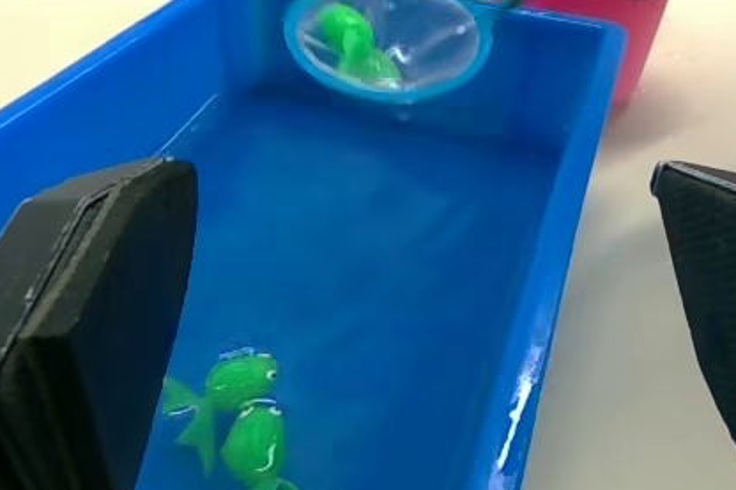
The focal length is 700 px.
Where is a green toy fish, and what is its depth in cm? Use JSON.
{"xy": [245, 374], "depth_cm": 22.1}
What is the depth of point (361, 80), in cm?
29.3
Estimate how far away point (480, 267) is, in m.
0.276
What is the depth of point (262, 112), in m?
0.365
